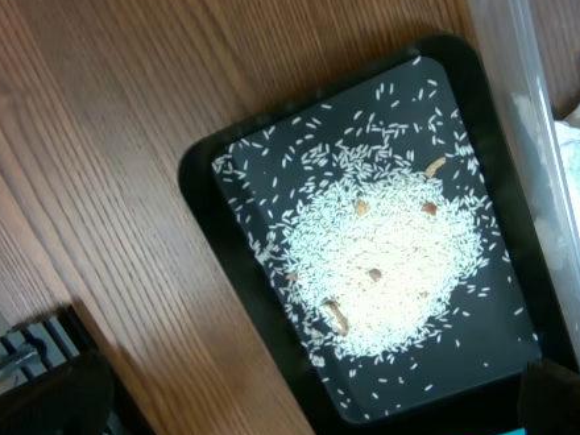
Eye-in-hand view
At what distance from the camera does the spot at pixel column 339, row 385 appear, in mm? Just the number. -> 342
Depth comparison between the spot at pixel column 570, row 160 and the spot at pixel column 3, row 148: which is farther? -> spot at pixel column 3, row 148
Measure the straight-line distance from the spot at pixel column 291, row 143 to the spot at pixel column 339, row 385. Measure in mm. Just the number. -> 197
